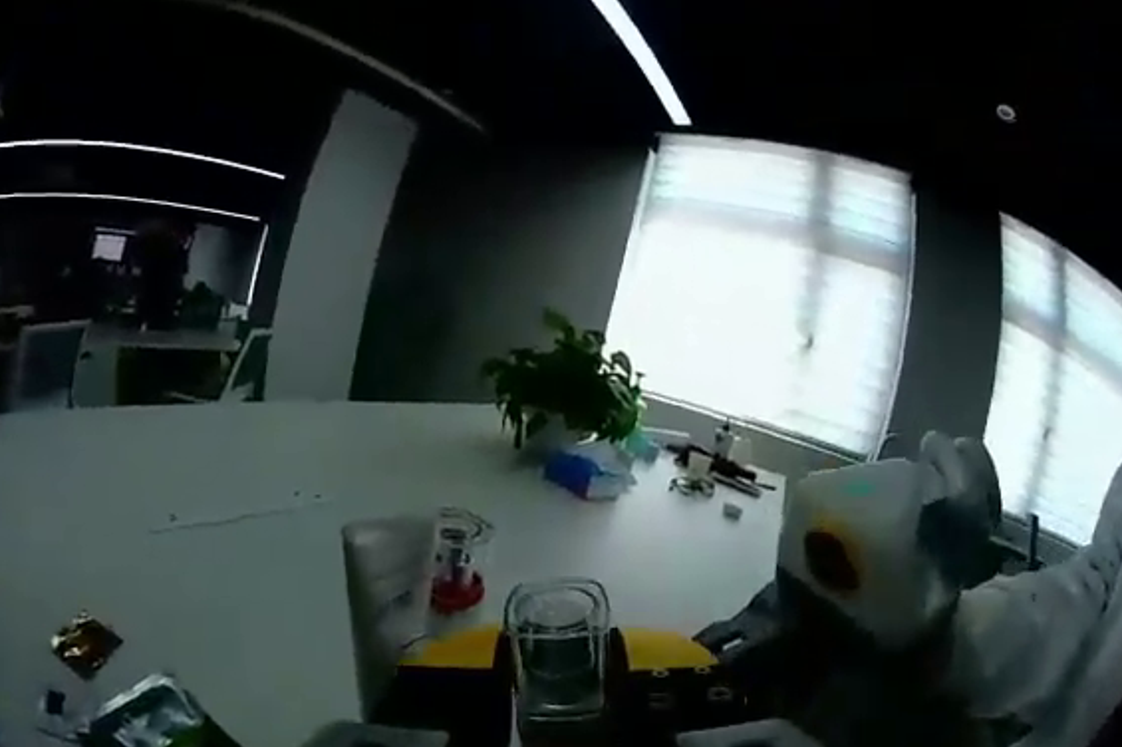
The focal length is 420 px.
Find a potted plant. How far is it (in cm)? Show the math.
Location: (568, 392)
Edges: (514, 436), (606, 356)
Size in pixels = √((606 - 514)² + (436 - 356)²) = 122 px
Physical size ≈ 30.2 cm
Distance = focal length × physical size / size in pixels = 420 × 30.2 / 122 = 104.0 cm
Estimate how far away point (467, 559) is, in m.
0.234
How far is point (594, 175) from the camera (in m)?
2.544
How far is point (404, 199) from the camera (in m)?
3.468
